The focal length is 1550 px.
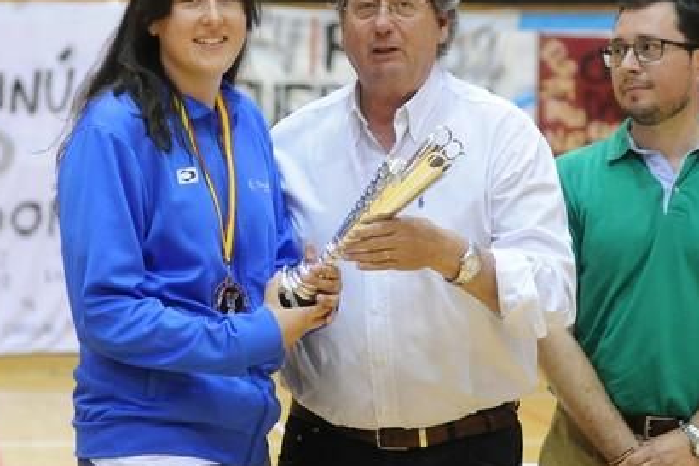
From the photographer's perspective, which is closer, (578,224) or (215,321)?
(215,321)

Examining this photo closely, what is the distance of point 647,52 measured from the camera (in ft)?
12.3

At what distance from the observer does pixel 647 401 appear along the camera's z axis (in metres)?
3.73

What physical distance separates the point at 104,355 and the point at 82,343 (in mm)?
91

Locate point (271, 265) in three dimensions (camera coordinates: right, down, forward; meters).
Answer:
(-0.15, 0.06, 3.06)

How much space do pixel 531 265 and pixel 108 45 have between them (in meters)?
0.95

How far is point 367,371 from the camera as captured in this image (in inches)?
128

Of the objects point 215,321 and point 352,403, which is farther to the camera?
point 352,403

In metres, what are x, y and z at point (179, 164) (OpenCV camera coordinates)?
(-0.31, -0.13, 2.87)

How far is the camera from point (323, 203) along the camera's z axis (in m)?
3.35

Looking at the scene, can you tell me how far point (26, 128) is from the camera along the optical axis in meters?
11.7

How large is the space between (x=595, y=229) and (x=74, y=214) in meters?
1.49

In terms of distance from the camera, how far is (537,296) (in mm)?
3097

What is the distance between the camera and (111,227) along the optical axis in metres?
2.73

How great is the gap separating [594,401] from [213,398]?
1.18m

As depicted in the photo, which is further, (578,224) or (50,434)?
(50,434)

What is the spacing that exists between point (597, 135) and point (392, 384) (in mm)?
9587

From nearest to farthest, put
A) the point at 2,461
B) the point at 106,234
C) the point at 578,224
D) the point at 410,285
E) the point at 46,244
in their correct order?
the point at 106,234 < the point at 410,285 < the point at 578,224 < the point at 2,461 < the point at 46,244

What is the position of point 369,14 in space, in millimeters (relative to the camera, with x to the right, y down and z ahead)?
(42, -465, 3303)

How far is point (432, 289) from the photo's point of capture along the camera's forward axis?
3.23 m

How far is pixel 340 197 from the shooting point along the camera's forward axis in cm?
335

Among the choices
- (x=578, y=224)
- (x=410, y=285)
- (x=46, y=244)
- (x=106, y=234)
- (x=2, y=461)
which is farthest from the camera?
(x=46, y=244)

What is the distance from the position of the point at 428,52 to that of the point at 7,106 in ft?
29.0
